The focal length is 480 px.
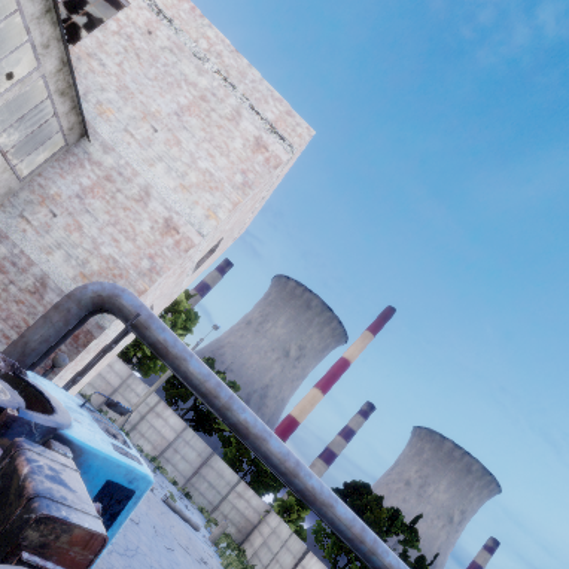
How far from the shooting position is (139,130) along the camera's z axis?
1259 centimetres

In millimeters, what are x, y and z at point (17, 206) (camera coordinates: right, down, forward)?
(-6674, -1944, 11347)

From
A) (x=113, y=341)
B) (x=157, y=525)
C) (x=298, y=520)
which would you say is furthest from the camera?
(x=298, y=520)

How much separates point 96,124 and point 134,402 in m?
26.5

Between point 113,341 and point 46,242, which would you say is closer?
point 113,341

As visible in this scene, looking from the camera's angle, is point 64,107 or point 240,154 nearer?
point 64,107

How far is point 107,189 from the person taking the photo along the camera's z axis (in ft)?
39.6

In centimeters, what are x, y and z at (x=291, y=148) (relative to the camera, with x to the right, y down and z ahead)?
(11, -384, 1378)

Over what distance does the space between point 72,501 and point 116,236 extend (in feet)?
28.3

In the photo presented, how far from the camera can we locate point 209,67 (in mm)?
13487

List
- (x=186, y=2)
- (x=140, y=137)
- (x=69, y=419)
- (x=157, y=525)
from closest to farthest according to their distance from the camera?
(x=69, y=419) → (x=140, y=137) → (x=186, y=2) → (x=157, y=525)

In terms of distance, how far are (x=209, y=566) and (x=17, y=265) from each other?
17.8m

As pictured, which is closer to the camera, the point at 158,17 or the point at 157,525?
the point at 158,17

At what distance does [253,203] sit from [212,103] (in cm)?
372

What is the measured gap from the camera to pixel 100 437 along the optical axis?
7.30m

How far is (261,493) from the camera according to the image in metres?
38.7

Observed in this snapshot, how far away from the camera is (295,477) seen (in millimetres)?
10013

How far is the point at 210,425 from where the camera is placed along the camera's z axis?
4240 centimetres

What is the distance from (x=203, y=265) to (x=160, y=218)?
7.90m

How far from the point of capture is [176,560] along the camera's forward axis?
18229 mm

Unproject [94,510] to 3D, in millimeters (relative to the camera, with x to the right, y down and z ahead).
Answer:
(-1901, 2244, 4473)

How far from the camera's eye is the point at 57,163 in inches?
465

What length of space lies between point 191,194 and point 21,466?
9.33m
